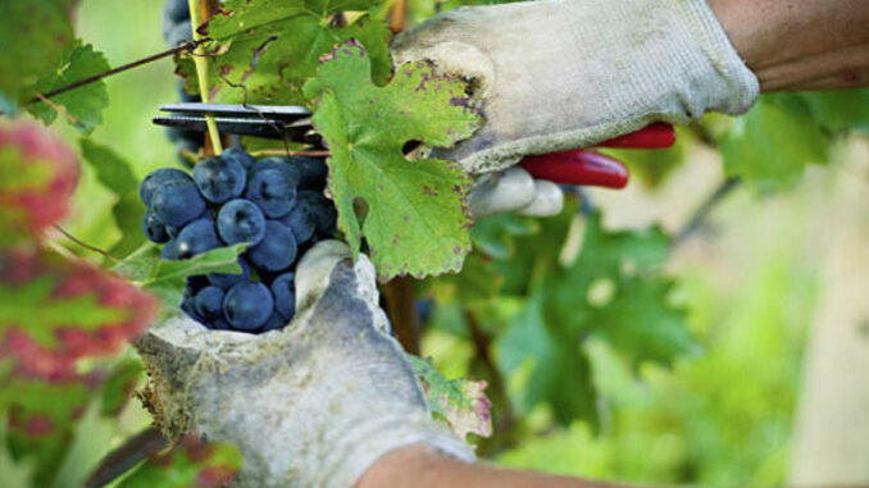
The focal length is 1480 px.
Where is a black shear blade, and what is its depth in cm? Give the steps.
Position in the image: (242, 119)
Edge pixels: (155, 117), (312, 127)
Span in the image = sqrt((312 - 155)**2 + (127 - 117)**2) = 157 px
Real span ~ 5.7 cm
Depth = focal length * real span / span in the image = 1480 * 5.7 / 157 = 53.7 cm
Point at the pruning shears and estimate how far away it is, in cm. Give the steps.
Position in the image: (304, 133)
Edge pixels: (154, 118), (669, 145)
Span in the image = sqrt((669 - 154)**2 + (145 - 118)**2) = 516 px
Real span ~ 19.2 cm
Depth = focal length * real span / span in the image = 1480 * 19.2 / 516 = 55.1 cm
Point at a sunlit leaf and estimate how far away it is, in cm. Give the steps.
Position in the image: (382, 169)
Edge pixels: (354, 44), (431, 272)
Span in the image = sqrt((431 - 354)**2 + (272 - 44)**2) = 241 px
Real span ~ 8.7 cm
Depth = focal length * real span / span in the image = 1480 * 8.7 / 241 = 53.4 cm
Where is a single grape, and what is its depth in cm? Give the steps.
Position in the image: (177, 203)
Edge pixels: (151, 206), (204, 200)
Span in the image = sqrt((204 - 151)**2 + (206 - 200)**2) = 53 px
Real span ~ 1.8 cm
Depth = focal length * real span / span in the image = 1480 * 1.8 / 53 = 50.3 cm
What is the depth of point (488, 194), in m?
0.597
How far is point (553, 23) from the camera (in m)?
0.589
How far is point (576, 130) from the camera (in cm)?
58.1
